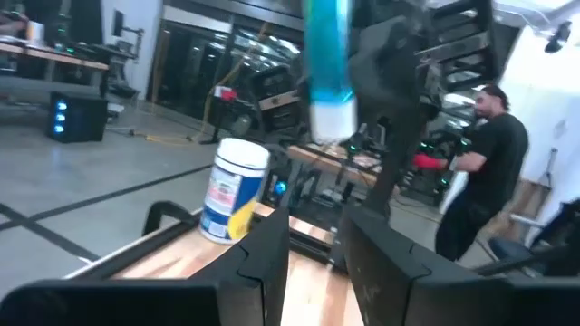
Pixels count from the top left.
viewer distance to the person at (x=479, y=172): 6.1 feet
viewer distance to the point at (x=116, y=69): 14.7 feet
lens-to-point at (x=490, y=48) distance: 0.6 feet
camera range to the point at (x=139, y=16): 14.5 feet
